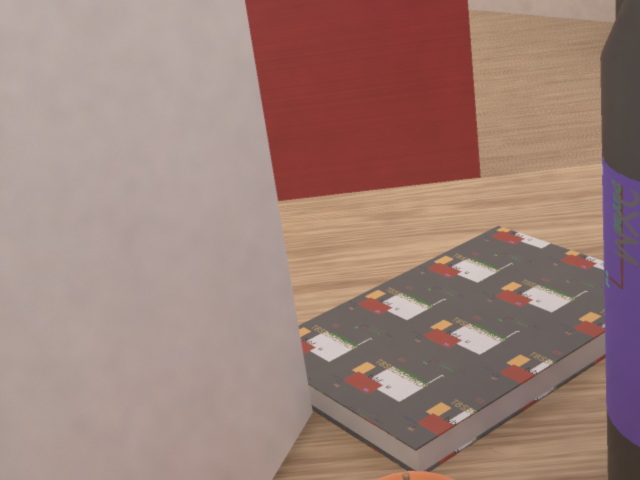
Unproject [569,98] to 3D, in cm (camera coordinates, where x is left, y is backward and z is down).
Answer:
(-68.5, -277.3, -38.9)

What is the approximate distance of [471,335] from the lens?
522 millimetres

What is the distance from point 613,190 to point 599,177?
382mm

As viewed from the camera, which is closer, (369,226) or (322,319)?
(322,319)

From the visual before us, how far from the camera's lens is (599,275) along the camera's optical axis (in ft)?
1.840

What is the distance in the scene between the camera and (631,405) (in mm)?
383

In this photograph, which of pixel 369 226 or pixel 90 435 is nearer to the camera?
pixel 90 435

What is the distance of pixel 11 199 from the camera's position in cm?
28.3

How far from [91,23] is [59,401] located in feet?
0.385

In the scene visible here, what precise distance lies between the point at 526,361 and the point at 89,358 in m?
0.246

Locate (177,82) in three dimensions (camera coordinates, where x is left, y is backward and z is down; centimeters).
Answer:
(5.2, -36.7, -5.7)

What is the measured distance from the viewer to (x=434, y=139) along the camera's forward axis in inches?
76.05

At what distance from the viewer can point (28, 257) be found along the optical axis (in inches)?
11.44

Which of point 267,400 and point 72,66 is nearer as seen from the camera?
point 72,66

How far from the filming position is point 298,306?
610 millimetres

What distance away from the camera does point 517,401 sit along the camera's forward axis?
482 millimetres

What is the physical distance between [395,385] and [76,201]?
0.740ft

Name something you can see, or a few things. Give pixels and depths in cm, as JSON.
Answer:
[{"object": "book", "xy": [456, 345], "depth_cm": 51.5}]
